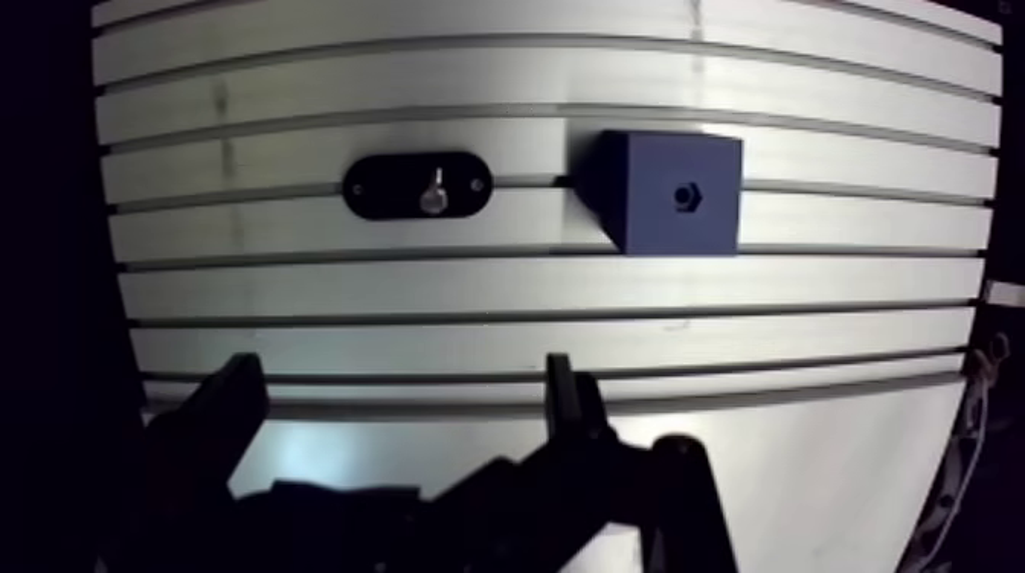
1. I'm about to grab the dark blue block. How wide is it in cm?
7.4
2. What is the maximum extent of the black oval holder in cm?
10.5
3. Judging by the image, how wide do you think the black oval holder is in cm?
4.4
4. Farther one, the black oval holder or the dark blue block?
black oval holder
